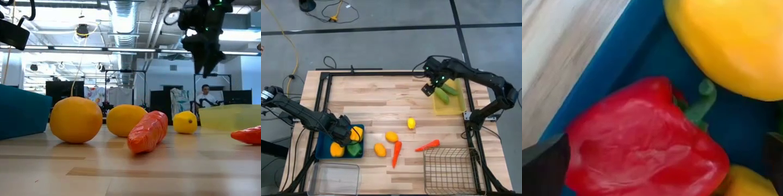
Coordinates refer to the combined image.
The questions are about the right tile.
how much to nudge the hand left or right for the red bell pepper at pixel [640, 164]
left by 0.4 in
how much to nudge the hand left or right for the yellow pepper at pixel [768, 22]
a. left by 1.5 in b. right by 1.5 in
b
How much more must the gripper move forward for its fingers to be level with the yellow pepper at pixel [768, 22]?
0.4 in
